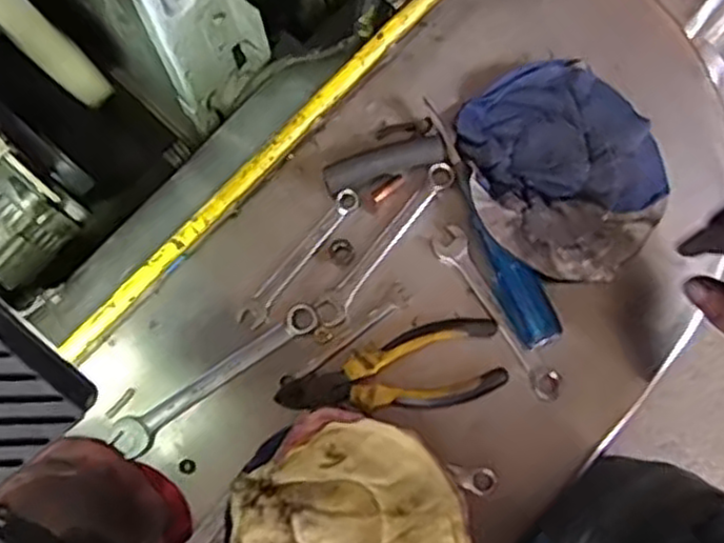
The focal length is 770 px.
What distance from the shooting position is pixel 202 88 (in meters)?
0.896

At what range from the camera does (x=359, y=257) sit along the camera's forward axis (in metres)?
0.567

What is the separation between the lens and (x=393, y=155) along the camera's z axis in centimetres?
57.9

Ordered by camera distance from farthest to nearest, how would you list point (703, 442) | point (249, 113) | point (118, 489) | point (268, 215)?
point (703, 442) → point (249, 113) → point (268, 215) → point (118, 489)

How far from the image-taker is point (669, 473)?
0.655 metres

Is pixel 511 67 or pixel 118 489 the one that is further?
pixel 511 67

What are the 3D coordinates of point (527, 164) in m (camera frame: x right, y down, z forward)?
(0.122, -0.079, 0.566)

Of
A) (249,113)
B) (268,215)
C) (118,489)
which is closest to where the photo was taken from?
(118,489)

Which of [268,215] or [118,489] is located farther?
[268,215]

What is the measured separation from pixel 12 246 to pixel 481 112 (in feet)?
1.714

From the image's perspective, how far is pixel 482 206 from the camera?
549 mm

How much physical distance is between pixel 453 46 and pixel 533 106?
8.6 centimetres

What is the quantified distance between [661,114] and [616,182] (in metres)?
0.074

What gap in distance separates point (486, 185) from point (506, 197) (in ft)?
0.055

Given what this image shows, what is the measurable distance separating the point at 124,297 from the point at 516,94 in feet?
1.090

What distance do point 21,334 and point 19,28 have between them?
2.109 feet

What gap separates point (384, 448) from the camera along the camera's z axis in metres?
0.518

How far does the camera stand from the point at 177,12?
0.771 metres

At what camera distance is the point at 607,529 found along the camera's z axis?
0.639 m

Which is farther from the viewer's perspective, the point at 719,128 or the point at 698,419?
the point at 698,419

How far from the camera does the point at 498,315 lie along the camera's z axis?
1.800 ft

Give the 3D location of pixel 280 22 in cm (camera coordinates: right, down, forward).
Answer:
(-11.4, -34.6, 106.3)

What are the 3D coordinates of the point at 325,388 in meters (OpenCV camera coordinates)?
(-0.025, 0.081, 0.530)
